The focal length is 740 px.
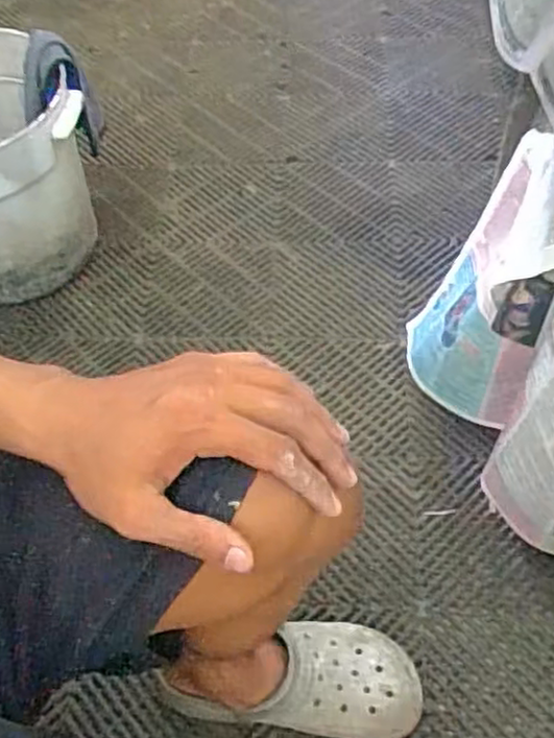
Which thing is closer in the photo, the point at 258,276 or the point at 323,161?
the point at 258,276

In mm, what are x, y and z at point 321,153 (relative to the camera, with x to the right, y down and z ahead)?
(82, -398, 1374)

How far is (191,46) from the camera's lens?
1.62m

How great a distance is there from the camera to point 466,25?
153.0cm

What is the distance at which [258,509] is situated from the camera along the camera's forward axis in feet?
1.29

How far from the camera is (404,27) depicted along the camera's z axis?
1603 millimetres

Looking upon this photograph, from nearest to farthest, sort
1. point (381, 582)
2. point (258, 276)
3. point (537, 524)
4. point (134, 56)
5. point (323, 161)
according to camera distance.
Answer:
point (537, 524)
point (381, 582)
point (258, 276)
point (323, 161)
point (134, 56)

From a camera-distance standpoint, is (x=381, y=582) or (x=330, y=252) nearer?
(x=381, y=582)

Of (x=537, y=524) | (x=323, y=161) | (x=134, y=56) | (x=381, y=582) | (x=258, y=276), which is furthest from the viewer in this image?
(x=134, y=56)

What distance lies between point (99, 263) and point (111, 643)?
2.589ft

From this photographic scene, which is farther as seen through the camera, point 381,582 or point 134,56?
point 134,56

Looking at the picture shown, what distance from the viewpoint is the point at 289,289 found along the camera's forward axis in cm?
119.6

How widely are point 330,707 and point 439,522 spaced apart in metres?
0.28

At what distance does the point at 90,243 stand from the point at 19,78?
0.842 feet

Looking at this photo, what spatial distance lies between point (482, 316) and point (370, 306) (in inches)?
11.25

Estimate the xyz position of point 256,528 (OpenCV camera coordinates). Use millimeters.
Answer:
(-11, 87, 397)

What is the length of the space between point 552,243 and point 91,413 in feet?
1.65

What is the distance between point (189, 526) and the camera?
14.95 inches

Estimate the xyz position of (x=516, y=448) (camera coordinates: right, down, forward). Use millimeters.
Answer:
(255, 85, 790)

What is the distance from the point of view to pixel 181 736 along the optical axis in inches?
30.98

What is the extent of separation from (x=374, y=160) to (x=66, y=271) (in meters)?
0.58

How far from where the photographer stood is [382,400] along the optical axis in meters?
1.04

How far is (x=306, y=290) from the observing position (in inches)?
46.93
